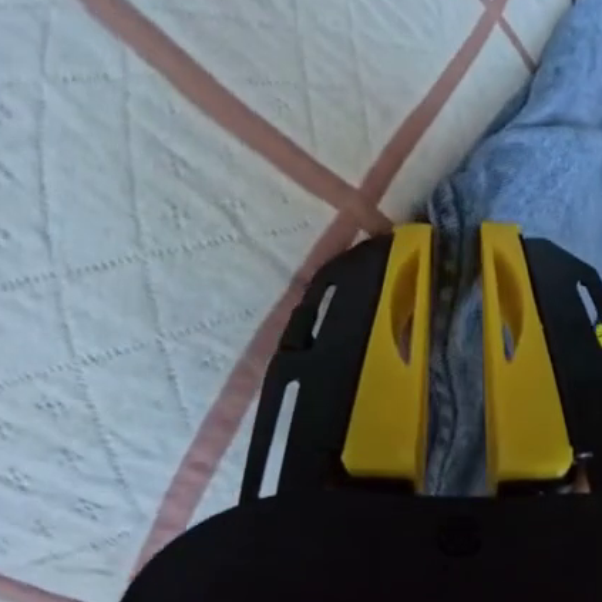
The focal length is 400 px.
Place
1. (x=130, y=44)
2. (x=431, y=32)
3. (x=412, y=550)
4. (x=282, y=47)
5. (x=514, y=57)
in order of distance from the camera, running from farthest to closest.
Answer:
(x=514, y=57) > (x=431, y=32) > (x=282, y=47) > (x=130, y=44) > (x=412, y=550)

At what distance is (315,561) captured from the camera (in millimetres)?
53

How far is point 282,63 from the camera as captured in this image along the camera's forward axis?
0.15 meters

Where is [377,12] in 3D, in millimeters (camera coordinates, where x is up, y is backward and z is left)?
(151, -174, -31)

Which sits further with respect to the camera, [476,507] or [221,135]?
[221,135]

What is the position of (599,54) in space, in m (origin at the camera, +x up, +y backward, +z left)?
(0.248, -0.269, -0.287)

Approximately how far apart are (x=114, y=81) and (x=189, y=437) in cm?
12.6

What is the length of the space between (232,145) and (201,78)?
0.094 ft

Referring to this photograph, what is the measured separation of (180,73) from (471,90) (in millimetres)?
177

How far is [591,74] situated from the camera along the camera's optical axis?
252 millimetres

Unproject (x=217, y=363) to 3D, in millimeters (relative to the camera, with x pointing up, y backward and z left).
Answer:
(-23, -152, 32)

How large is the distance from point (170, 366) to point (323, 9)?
0.548 ft

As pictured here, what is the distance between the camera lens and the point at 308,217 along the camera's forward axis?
16.5 centimetres

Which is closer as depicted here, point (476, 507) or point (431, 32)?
point (476, 507)

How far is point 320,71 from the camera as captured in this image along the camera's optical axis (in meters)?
0.16

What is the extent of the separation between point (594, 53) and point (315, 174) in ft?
1.11

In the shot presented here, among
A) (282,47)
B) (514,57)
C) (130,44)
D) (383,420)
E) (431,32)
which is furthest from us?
(514,57)

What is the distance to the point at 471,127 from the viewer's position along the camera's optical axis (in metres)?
0.21

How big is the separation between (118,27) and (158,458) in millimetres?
151

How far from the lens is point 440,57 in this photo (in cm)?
19.6

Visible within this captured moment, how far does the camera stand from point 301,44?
15.6cm

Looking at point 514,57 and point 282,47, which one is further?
point 514,57

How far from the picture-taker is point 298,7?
0.502ft
